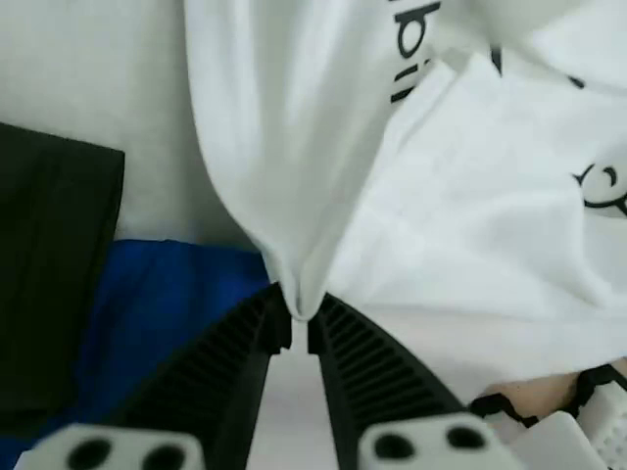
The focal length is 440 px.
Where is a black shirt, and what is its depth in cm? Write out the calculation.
Position in the image: (54, 273)
Edges: (62, 138), (62, 406)
Size in the image = 406 - 138 = 268 px
True size: about 8.1 cm
Distance from the camera = focal length * true size / size in the image = 440 * 8.1 / 268 = 13.3 cm
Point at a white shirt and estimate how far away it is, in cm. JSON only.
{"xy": [323, 166], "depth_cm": 13.6}
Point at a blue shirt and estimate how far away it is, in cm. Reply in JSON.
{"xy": [157, 312], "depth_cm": 14.7}
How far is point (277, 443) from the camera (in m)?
0.219
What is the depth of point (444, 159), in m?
0.144
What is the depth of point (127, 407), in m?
0.085
